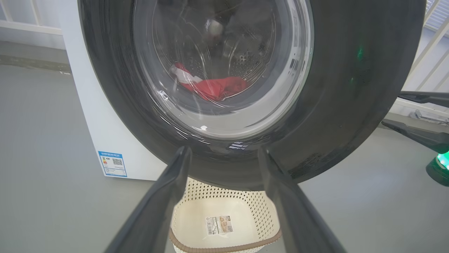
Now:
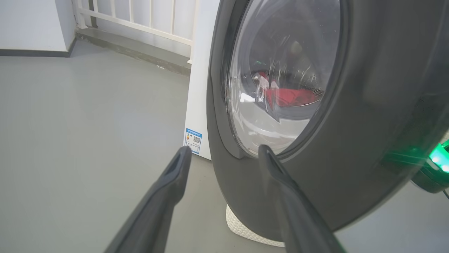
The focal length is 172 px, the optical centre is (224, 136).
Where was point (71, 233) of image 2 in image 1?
out of view
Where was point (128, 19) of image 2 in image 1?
[4, 18]
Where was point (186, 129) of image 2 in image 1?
[99, 152]
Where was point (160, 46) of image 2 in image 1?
[60, 47]
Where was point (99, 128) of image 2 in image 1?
out of view
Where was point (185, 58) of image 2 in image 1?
hidden
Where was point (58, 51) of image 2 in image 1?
out of view
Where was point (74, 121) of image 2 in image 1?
out of view
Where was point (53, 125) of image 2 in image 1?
out of view
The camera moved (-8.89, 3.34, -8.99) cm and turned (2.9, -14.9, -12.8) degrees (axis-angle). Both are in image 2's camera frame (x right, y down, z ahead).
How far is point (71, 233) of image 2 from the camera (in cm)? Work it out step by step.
In image 1: out of view, so can't triangulate
Depth ~ 44.0 cm
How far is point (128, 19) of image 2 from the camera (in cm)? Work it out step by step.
In image 1: (4, 18)
Lens distortion: too large to triangulate
Depth ~ 134.0 cm
